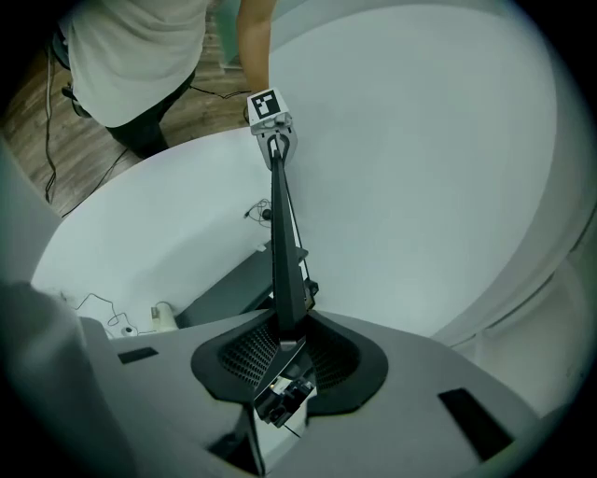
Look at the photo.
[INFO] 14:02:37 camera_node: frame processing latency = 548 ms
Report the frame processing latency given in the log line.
The frame processing latency is 548 ms.
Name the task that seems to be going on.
Unclear; perhaps setting up or testing equipment
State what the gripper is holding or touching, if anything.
Nothing that can be clearly seen
does point column 237, row 297 exceed 0.7 metres in distance from the camera
No
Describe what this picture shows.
A fisheye view looks down past a grey device with a long dark arm over a white table, with a person in a white top standing at the table's edge and cables lying nearby.
Camera-to-spot @ column 236, row 286 range?
0.569 metres
